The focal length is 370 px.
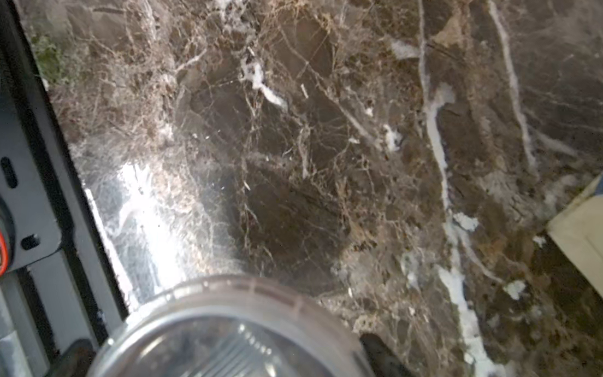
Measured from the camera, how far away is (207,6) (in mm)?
176

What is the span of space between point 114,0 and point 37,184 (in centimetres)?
9.8

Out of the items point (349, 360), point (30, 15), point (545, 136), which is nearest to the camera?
point (349, 360)

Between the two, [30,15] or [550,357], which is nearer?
[30,15]

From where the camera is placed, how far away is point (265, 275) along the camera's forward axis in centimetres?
19.7

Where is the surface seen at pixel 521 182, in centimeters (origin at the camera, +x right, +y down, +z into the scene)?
(10.5, -0.4, 21.0)

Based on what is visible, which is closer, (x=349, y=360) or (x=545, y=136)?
(x=349, y=360)

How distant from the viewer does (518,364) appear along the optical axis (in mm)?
221

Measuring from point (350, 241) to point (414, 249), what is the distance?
0.032 meters

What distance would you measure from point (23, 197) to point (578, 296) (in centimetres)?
28.4

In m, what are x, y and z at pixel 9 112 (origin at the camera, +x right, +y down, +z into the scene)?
(-0.148, -0.035, 0.159)

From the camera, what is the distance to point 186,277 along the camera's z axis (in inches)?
7.55

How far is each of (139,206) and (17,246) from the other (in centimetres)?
6.5

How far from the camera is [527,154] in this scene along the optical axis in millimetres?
208

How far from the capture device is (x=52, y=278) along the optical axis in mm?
180

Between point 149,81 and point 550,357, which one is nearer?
point 149,81

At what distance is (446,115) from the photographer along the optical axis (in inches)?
7.89

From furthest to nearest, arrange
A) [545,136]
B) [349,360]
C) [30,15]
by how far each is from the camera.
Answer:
[545,136] → [30,15] → [349,360]

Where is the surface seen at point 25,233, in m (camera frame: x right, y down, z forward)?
(-0.142, 0.022, 0.168)

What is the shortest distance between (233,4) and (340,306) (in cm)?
15.5

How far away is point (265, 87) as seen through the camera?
185 mm

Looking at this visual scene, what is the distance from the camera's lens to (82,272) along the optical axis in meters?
0.186

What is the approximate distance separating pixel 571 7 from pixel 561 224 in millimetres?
98
